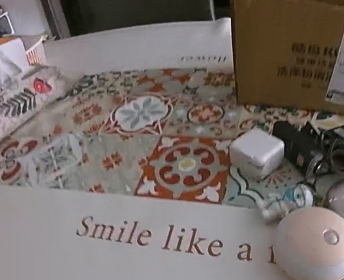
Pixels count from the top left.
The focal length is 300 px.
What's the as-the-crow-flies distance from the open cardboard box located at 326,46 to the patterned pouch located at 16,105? Roughly 0.463 meters.
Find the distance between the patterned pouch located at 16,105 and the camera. Estimated at 0.468 meters.
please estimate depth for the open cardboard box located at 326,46 The depth is 0.310 meters.
